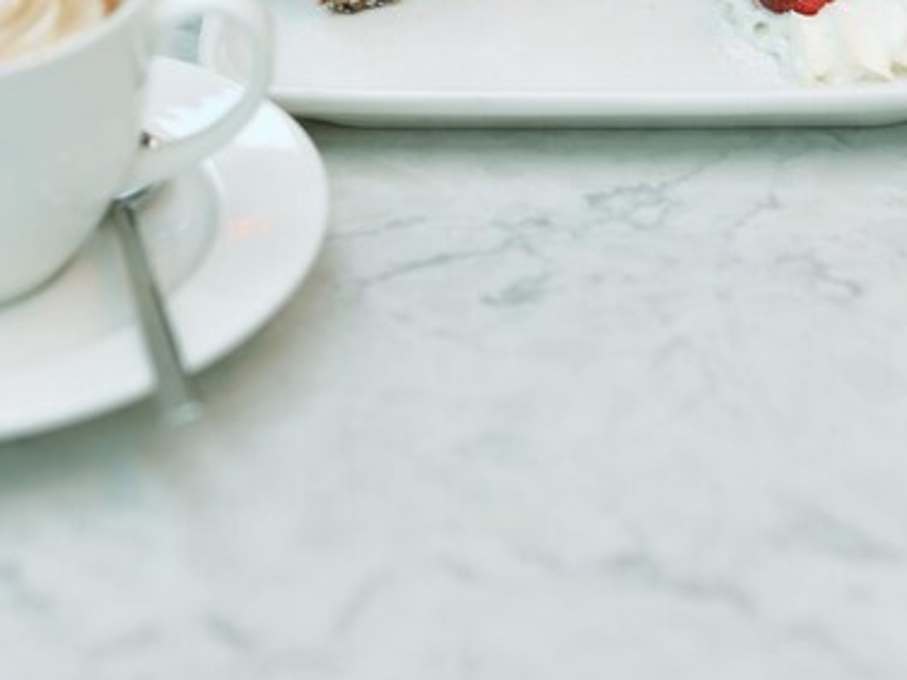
Q1. What is the depth value of the metal spoon?
A1. 515 mm

